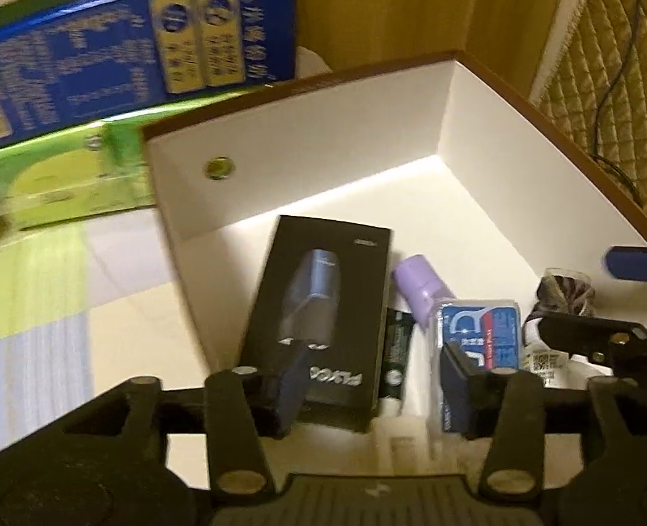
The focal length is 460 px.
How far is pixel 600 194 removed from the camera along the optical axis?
0.248m

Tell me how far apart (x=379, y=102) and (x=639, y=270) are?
0.745 ft

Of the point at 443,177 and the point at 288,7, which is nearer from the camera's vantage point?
the point at 288,7

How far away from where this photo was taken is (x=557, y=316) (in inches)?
7.37

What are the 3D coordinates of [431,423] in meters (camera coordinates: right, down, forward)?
(0.061, 0.094, 0.251)

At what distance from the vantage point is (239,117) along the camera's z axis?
29.0cm

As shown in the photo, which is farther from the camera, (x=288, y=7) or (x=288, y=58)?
(x=288, y=58)

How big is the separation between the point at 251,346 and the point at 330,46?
445mm

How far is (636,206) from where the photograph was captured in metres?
0.228

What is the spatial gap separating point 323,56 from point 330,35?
31mm

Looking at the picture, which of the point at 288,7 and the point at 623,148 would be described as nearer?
the point at 288,7

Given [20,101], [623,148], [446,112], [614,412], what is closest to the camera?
[614,412]

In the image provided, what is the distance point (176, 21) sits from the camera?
26.1 centimetres

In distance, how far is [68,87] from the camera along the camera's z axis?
27.6 centimetres

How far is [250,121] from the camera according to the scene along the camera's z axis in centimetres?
29.7

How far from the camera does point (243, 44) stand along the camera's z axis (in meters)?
0.287

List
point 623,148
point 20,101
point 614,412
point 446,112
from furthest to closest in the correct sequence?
point 623,148, point 446,112, point 20,101, point 614,412

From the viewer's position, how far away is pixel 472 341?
0.846 feet

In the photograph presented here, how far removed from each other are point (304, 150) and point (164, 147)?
10.8cm

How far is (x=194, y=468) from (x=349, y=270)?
0.162m

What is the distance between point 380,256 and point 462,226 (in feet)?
0.353

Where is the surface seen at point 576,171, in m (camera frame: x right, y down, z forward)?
(0.162, -0.059, 0.260)

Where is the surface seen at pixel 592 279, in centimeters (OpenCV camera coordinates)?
(18.4, 1.3, 27.9)
